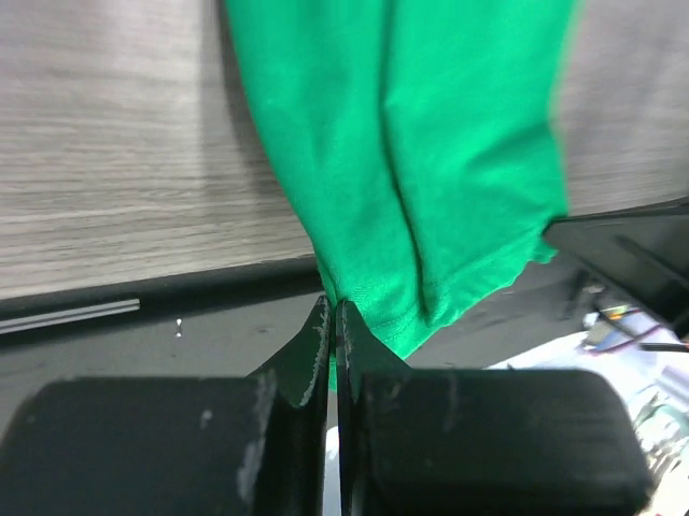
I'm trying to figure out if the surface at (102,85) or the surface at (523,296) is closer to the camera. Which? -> the surface at (102,85)
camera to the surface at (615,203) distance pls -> 34.2 cm
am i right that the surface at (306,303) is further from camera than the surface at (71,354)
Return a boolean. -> true
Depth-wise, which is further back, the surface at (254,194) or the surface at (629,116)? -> the surface at (629,116)
